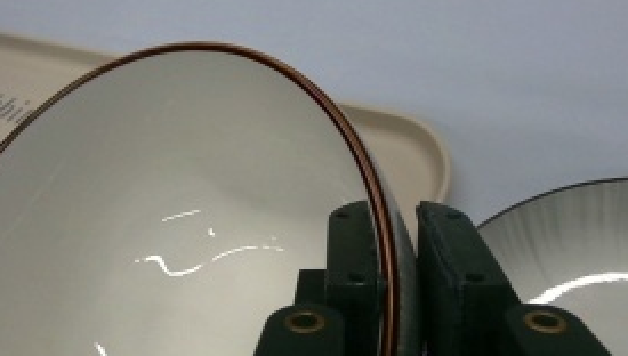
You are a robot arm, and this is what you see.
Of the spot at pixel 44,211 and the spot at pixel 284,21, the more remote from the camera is the spot at pixel 284,21.
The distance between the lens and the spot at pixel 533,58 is 23.9 cm.
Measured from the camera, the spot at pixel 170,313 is 17.4 cm away.
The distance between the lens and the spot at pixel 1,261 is 15.9 cm.
